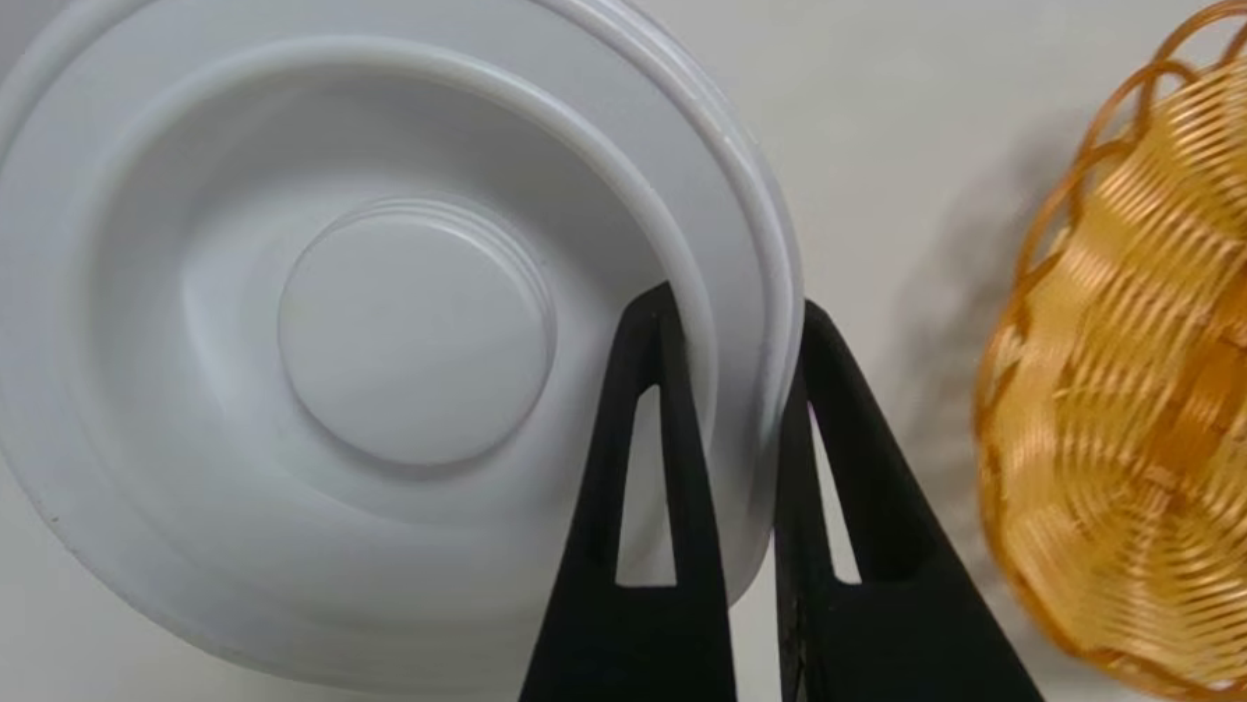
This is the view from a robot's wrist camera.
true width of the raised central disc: 5.5 cm
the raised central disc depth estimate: 17.8 cm
